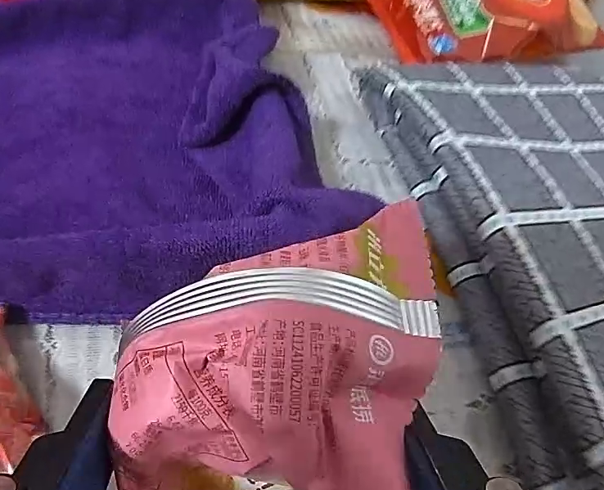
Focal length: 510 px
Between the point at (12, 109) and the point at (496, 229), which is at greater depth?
The point at (12, 109).
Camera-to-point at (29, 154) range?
20.9 centimeters.
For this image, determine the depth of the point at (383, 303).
9.7 centimeters.
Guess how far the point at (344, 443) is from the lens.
8.7 centimeters.
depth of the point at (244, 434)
8.6 centimeters.
